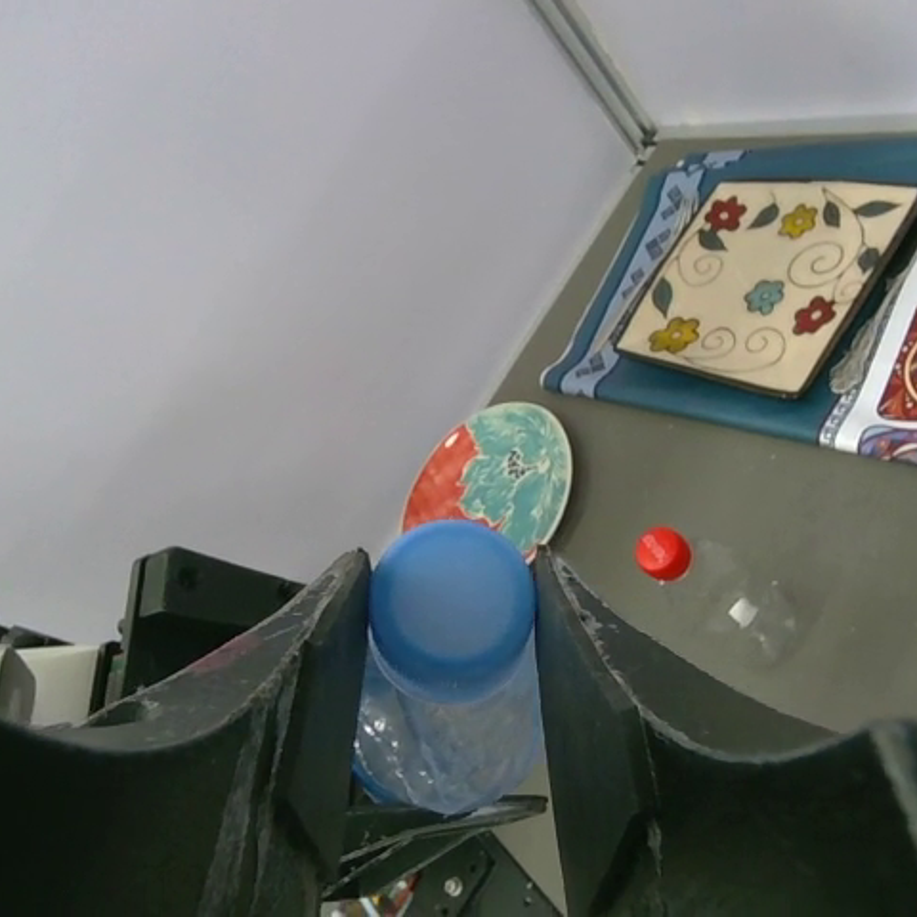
<question>To drag a cursor across this photo from the blue cap @ <453, 591> to the red cap @ <665, 553>, which way would you move the mouse, right or left?</question>
<answer>Right.</answer>
<question>If the blue cap @ <453, 591> and the bottle @ <715, 597> traded places, would the blue cap @ <453, 591> then be on the left or right of the bottle @ <715, 597> in the photo?</question>
<answer>Right.</answer>
<question>To make 'the red cap @ <665, 553> is ___ the camera than the blue cap @ <453, 591>' false, which would you put in the blank, closer to or farther from?</question>
<answer>Closer to.</answer>
